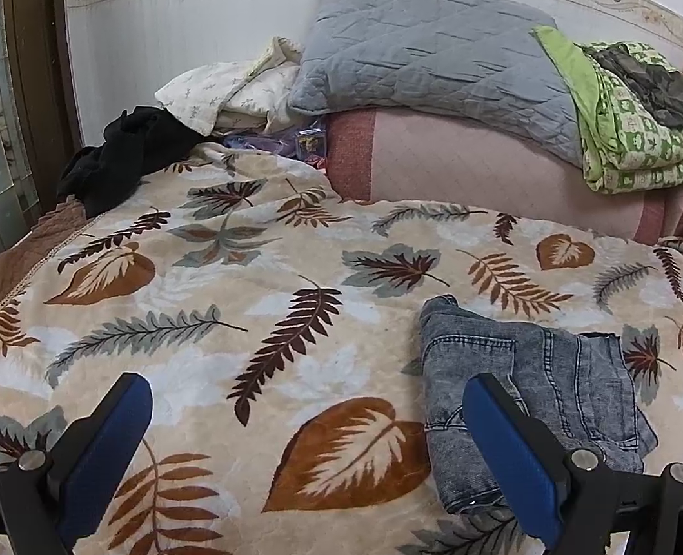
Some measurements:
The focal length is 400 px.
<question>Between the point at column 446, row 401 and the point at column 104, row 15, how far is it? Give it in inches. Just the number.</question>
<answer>53.4</answer>
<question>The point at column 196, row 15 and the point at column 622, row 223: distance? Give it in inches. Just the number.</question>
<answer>47.3</answer>
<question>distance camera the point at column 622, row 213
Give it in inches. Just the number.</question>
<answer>27.4</answer>
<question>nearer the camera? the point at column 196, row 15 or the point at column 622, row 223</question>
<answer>point at column 622, row 223</answer>
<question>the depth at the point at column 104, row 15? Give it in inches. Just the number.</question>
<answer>34.4</answer>
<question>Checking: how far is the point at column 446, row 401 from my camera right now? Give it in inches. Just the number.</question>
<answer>12.9</answer>
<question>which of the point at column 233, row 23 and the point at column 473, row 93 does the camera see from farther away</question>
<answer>point at column 233, row 23</answer>
